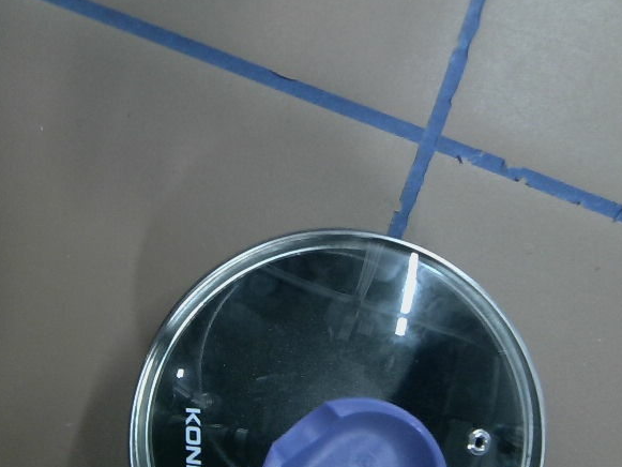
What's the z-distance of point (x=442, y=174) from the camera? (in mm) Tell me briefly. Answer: Along the camera's viewing axis, point (x=442, y=174) is 305 mm out.
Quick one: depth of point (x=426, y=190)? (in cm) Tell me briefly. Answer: The distance between the lens and point (x=426, y=190) is 30.4 cm.
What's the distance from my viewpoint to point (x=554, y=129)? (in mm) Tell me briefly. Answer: The camera is separated from point (x=554, y=129) by 308 mm.
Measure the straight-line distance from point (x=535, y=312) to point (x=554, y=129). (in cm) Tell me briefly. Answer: The distance of point (x=535, y=312) from point (x=554, y=129) is about 11.3 cm.
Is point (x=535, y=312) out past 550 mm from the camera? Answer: No.
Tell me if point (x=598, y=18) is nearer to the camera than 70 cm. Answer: Yes.
